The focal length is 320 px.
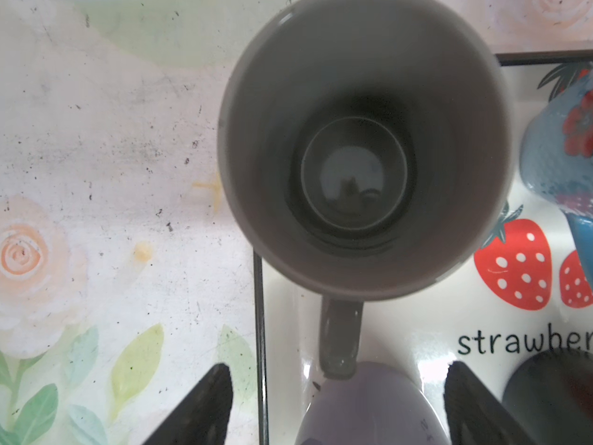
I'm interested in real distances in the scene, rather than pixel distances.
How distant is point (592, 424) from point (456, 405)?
0.10 metres

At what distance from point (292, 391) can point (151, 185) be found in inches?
6.02

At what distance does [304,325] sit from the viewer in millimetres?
206

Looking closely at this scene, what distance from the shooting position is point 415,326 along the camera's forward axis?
19.4 centimetres

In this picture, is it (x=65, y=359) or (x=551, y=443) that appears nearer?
(x=551, y=443)

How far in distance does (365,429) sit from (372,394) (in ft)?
0.09

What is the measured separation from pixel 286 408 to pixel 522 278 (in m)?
0.17

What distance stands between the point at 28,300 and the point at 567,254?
349 mm

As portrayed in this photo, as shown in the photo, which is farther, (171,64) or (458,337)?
(171,64)

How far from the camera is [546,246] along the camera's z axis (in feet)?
0.58

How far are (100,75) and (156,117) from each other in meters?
0.05

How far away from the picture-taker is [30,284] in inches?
9.43

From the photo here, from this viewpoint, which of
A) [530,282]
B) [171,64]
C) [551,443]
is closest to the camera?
[551,443]

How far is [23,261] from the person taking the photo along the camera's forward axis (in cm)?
23.9

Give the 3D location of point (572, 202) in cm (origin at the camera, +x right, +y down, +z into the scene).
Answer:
(12.6, -0.9, 12.8)

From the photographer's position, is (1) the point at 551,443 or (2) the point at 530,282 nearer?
(1) the point at 551,443

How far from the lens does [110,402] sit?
23.5cm

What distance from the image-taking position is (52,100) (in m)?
0.23

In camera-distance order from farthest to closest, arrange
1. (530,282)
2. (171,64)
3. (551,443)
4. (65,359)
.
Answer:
(65,359), (171,64), (530,282), (551,443)

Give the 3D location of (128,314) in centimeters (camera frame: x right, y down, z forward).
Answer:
(-10.7, 5.5, 22.9)

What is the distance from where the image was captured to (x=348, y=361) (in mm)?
104

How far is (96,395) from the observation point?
0.24m

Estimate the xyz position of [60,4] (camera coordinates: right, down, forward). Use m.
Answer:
(-0.151, -0.134, 0.223)
